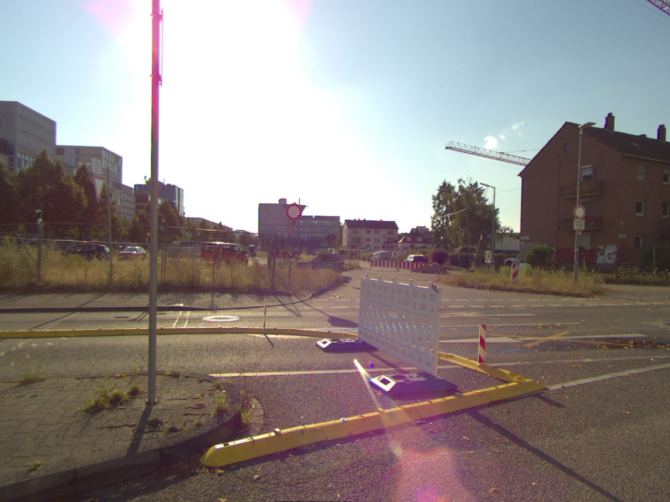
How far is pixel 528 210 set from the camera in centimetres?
4144

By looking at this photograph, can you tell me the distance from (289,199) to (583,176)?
30.1 metres

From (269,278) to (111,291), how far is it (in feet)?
15.6

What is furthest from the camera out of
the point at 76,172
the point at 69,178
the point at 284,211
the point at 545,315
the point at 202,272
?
the point at 76,172

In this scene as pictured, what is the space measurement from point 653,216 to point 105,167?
137ft

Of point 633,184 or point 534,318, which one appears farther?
point 633,184

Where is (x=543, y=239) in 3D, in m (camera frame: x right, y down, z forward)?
(19.61, -0.98, 39.83)

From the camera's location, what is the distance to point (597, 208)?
35.3 m

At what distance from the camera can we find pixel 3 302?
9224mm

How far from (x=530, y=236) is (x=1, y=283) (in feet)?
136

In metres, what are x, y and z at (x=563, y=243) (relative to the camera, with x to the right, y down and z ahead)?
(20.44, -0.66, 37.97)

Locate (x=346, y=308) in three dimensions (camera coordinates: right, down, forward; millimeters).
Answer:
(291, 1437, 10815)

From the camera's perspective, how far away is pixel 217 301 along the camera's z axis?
10929 millimetres

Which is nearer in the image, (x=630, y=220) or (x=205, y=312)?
(x=205, y=312)

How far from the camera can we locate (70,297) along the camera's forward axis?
10099 millimetres

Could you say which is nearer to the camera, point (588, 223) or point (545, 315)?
point (545, 315)

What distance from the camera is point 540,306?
1227cm

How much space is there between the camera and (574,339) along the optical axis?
7599 mm

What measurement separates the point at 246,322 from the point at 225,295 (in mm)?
4147

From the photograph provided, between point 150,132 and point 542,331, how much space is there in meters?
7.74

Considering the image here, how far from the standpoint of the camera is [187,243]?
64389mm

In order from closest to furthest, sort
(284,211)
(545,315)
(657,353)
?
1. (657,353)
2. (545,315)
3. (284,211)

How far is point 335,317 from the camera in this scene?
29.9ft
